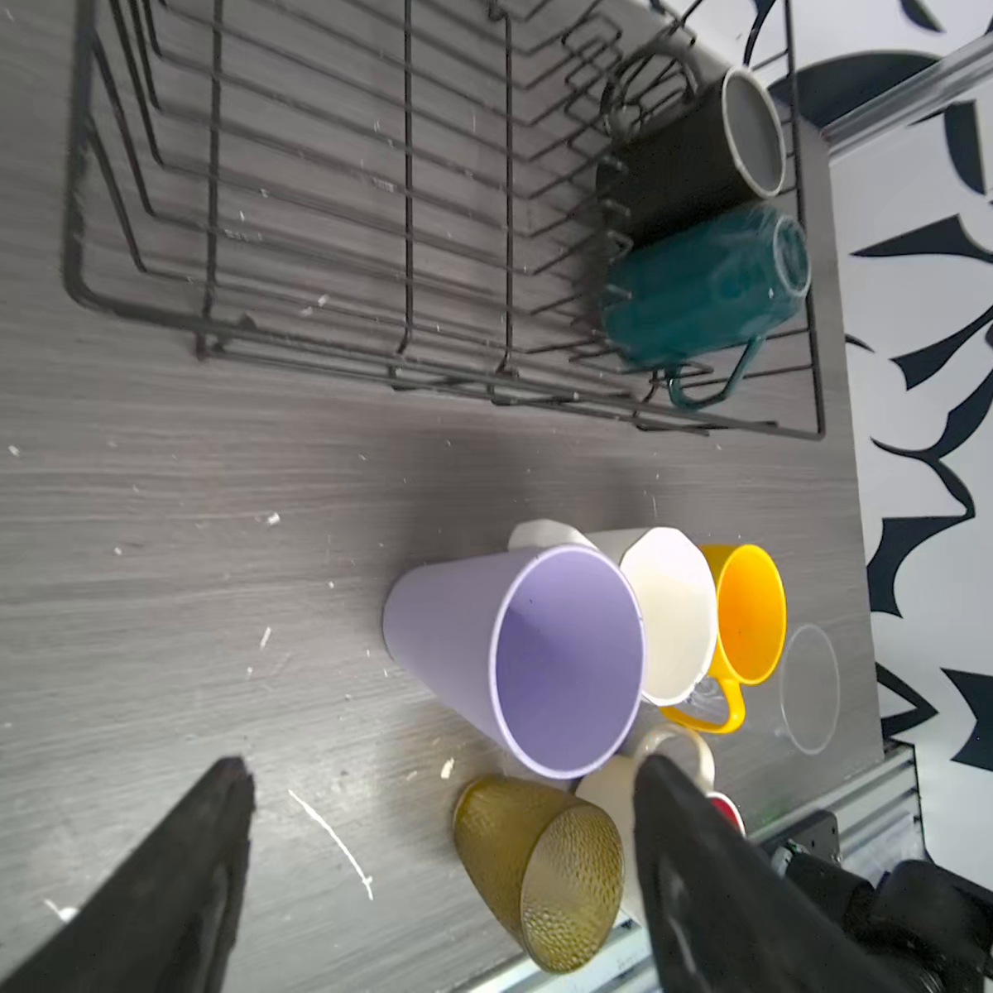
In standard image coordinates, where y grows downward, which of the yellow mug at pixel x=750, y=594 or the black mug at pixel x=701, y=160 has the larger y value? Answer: The yellow mug.
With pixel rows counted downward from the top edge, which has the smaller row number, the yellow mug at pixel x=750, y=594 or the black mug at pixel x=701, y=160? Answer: The black mug.
